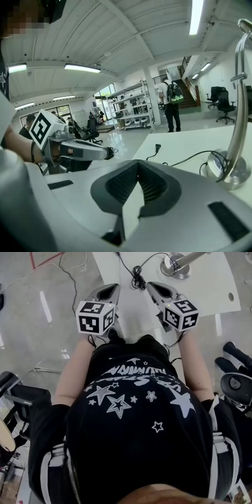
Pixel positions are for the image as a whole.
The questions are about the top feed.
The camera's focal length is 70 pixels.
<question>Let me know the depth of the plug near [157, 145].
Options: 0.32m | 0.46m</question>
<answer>0.32m</answer>
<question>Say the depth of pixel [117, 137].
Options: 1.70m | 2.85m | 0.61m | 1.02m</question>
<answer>2.85m</answer>
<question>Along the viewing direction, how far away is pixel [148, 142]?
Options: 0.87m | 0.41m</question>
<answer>0.41m</answer>
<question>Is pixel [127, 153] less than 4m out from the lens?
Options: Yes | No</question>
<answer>Yes</answer>
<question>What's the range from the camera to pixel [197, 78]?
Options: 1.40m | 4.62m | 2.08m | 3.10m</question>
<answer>3.10m</answer>
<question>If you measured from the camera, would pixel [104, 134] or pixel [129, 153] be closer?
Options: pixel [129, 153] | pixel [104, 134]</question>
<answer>pixel [129, 153]</answer>
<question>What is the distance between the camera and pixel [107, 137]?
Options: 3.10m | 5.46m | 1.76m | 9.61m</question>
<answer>3.10m</answer>
